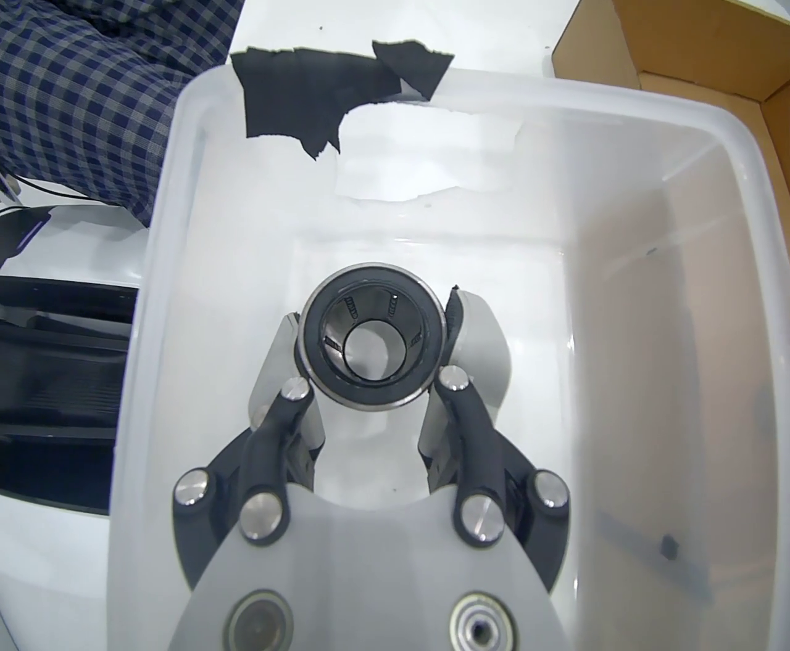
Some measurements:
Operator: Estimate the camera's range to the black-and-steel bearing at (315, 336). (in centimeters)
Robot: ~10.7 centimeters
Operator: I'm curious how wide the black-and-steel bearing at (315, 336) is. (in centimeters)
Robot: ~5.2 centimeters
